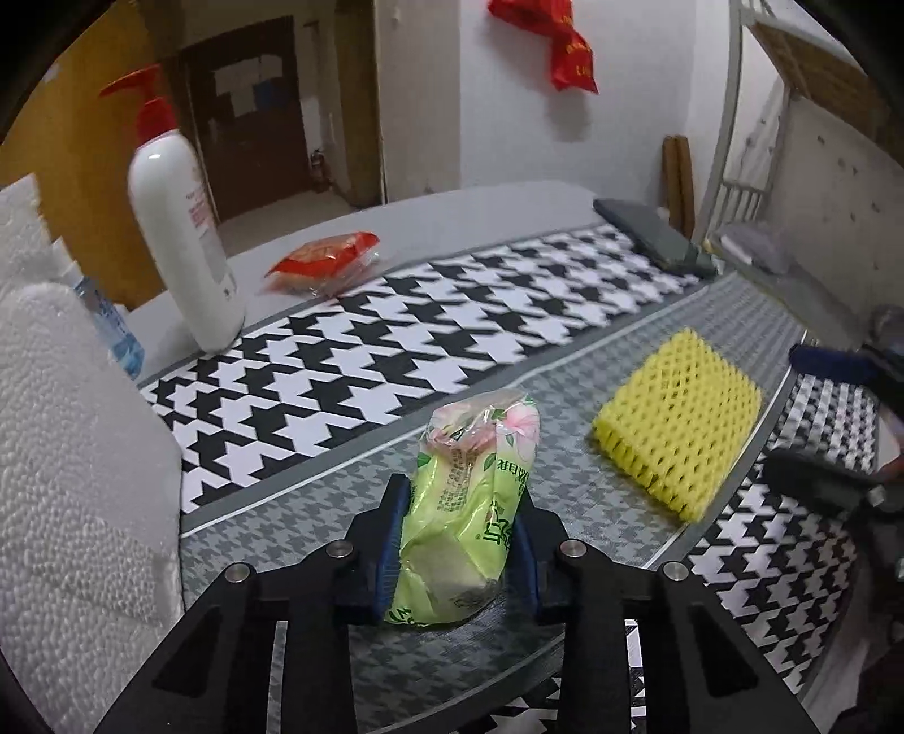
(1) Tell me how wide the green plastic-wrapped tissue pack @ (478, 444) is.
A. 0.017 metres
B. 0.030 metres
Solution: B. 0.030 metres
